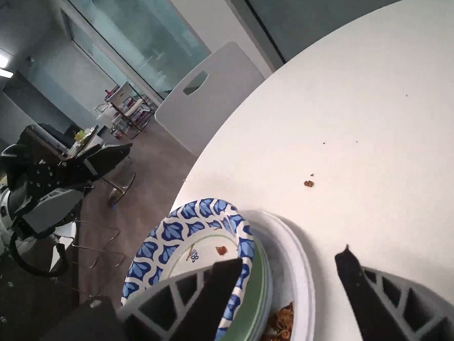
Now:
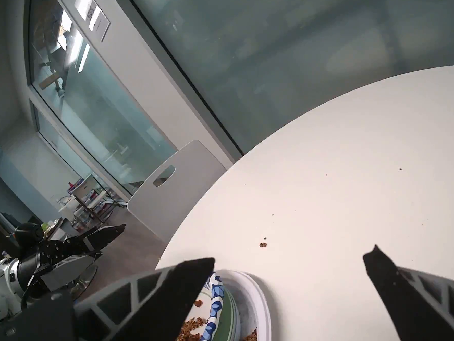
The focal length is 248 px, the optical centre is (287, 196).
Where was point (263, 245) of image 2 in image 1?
[309, 184]
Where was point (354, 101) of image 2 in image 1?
[444, 2]
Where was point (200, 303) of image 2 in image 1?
[223, 251]
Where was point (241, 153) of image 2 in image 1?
[282, 59]
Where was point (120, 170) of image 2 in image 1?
[156, 77]
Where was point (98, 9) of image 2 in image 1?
out of view
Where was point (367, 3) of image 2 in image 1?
out of view
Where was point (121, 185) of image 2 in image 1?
[156, 93]
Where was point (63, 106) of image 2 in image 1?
[97, 14]
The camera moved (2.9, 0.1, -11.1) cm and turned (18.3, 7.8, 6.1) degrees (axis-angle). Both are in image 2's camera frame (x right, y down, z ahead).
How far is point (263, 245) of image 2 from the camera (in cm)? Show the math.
Match in image 1: (309, 184)
Lens distortion: small
With the camera's turn undone = (309, 184) rotated by (-18.3, -7.8, -6.1) degrees = (278, 264)
Shift in y = 264 - 245 = 19 px
Pixels from centre = 264 - 196 = 68 px
Depth = (focal length * move down - pixels from centre * move ahead) / shift = (248 * 0.1 - 68 * (-11.1)) / 19 = (24.8 - (-754.8)) / 19 = 779.6 / 19 = 41.0 cm
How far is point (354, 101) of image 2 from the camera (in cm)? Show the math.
Match in image 1: (444, 2)
Lens distortion: too large to triangulate
Depth ~ 65.9 cm
